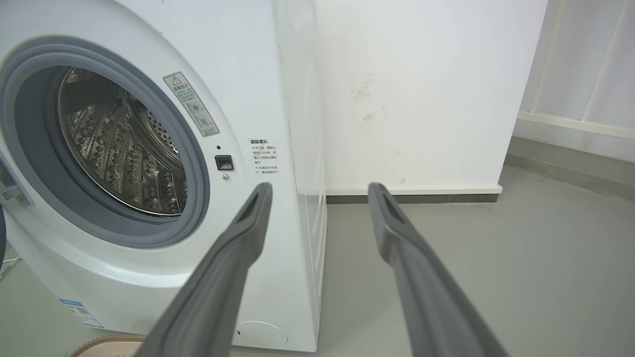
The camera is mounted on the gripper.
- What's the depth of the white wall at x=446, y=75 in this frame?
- 78.2 centimeters.
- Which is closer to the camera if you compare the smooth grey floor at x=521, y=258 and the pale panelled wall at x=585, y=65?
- The smooth grey floor.
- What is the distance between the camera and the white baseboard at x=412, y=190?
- 98.1 centimeters.
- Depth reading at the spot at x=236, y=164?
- 33.9 centimeters.
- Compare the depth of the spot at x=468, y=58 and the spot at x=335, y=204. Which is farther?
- The spot at x=335, y=204.
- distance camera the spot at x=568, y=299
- 60.8 centimeters.
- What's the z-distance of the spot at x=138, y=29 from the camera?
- 26.5 centimeters.
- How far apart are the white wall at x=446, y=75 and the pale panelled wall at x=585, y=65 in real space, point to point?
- 83.4 centimeters.
